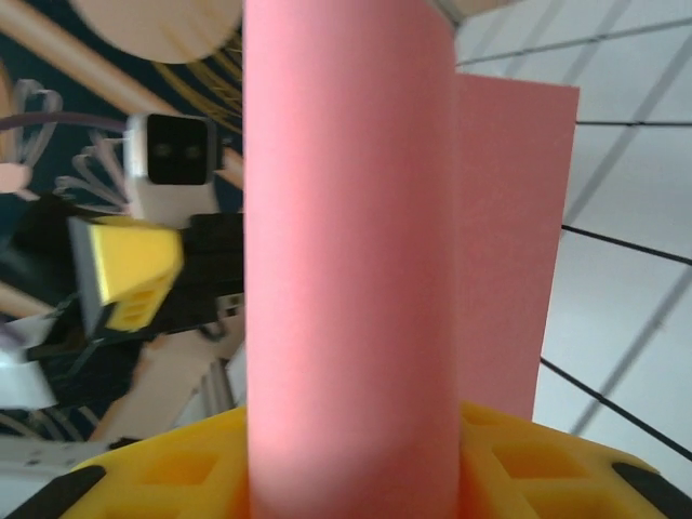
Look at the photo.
deeper of the point at (225, 340) and the point at (285, 258)	point at (225, 340)
deeper of the point at (545, 460) and the point at (655, 270)	point at (655, 270)
deeper of the point at (440, 35) and the point at (496, 20)	point at (496, 20)
lens-to-point at (34, 277) distance (millimetres)	284
direct distance the point at (225, 340)–the point at (285, 258) (millimetres)	751
the point at (440, 35)–the point at (655, 270) distance (millimetres)	279
Euclidean distance the point at (545, 460) to the point at (34, 277) (millimetres)	324
